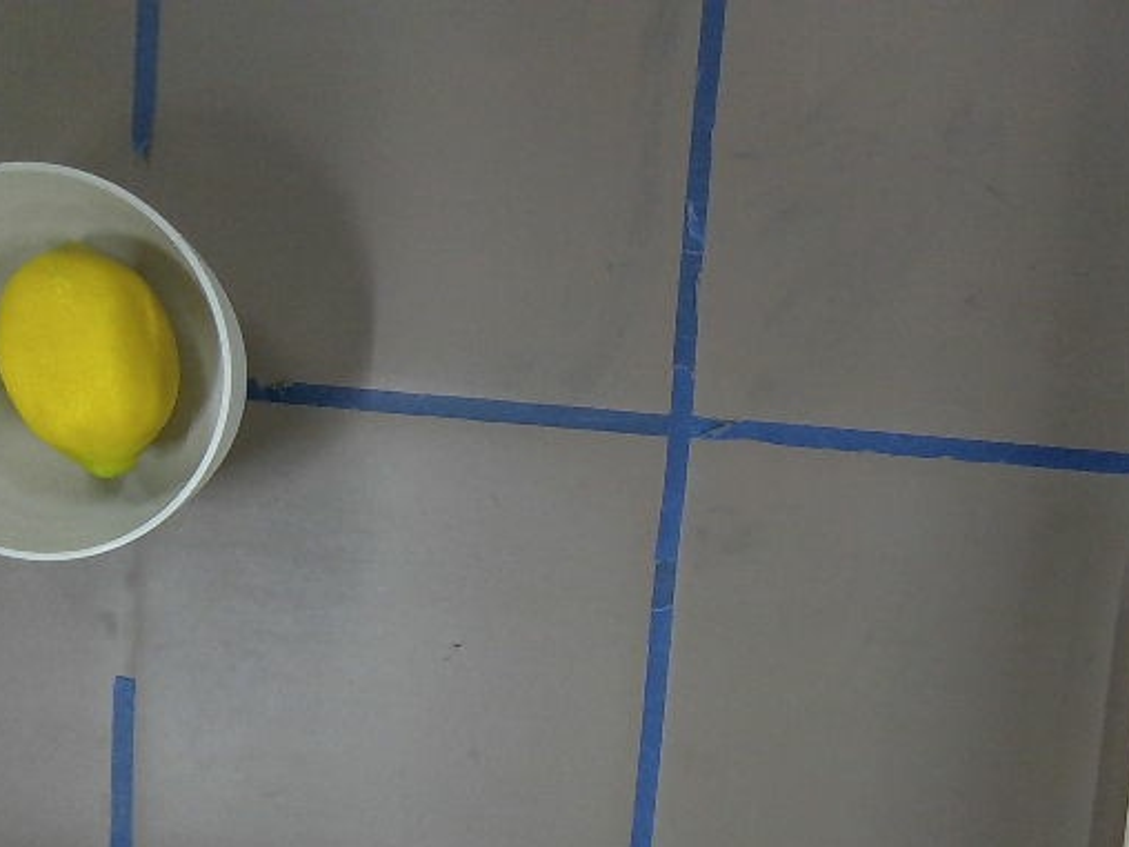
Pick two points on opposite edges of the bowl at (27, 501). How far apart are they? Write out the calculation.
Real span ≈ 14.4 cm
Edges: (98, 178), (98, 552)
Apparent span = 552 − 178 = 374 px
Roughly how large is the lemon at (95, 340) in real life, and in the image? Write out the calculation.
Real span ≈ 7.5 cm
Edges: (33, 429), (140, 276)
Apparent span = √((140 − 33)² + (429 − 276)²) = 187 px
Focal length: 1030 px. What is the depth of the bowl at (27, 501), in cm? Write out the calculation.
Distance from the camera = focal length × real span ÷ apparent span = 1030 × 14.4 ÷ 374 = 39.7 cm
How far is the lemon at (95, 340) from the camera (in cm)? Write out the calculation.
Distance from the camera = focal length × real span ÷ apparent span = 1030 × 7.5 ÷ 187 = 41.3 cm
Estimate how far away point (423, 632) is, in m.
0.48
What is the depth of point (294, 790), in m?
0.49
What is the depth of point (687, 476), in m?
0.47
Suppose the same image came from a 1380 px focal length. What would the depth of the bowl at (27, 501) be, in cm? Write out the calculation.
Distance from the camera = focal length × real span ÷ apparent span = 1380 × 14.4 ÷ 374 = 53.1 cm
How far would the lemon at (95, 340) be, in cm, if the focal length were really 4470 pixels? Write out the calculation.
Distance from the camera = focal length × real span ÷ apparent span = 4470 × 7.5 ÷ 187 = 179.3 cm
